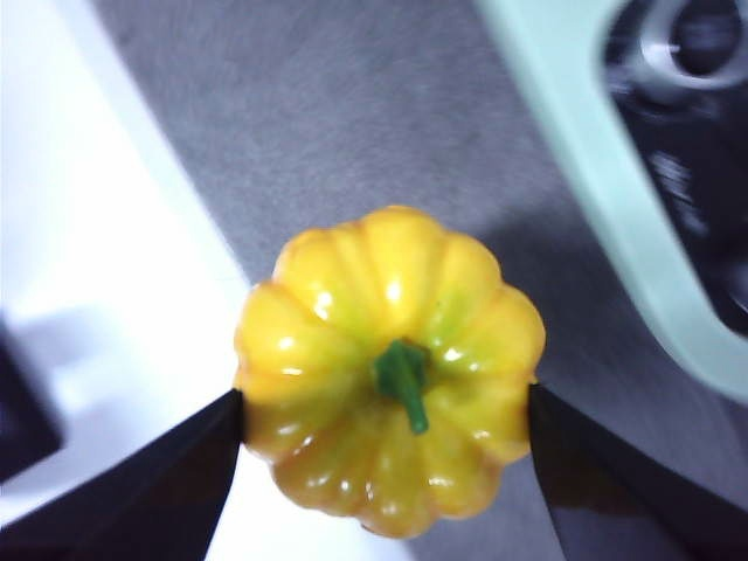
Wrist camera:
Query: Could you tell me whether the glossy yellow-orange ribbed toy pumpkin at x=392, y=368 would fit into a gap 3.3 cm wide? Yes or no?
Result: No
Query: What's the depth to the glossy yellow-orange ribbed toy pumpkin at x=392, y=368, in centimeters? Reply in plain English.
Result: The glossy yellow-orange ribbed toy pumpkin at x=392, y=368 appears at a camera distance of 11.1 cm.
